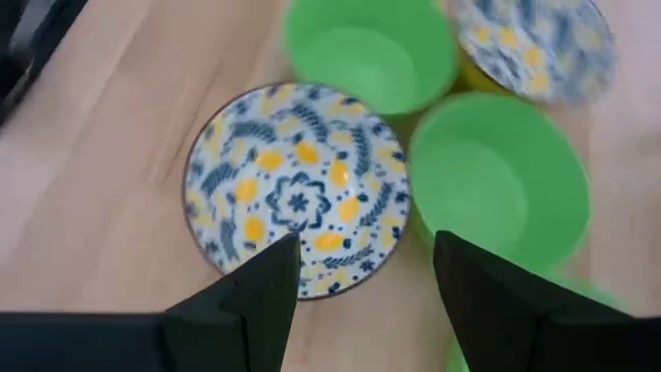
**tell me up or down in the wrist image to point at the top green bowl at pixel (370, 47)**
up

**What's the spacing between the jaw tips and the plain green mini bowl at pixel (499, 180)?**
181 mm

**Need the vertical delta between the gripper's pointing axis and the patterned bowl at pixel (538, 42) in gripper coordinates.**
up: 72 mm

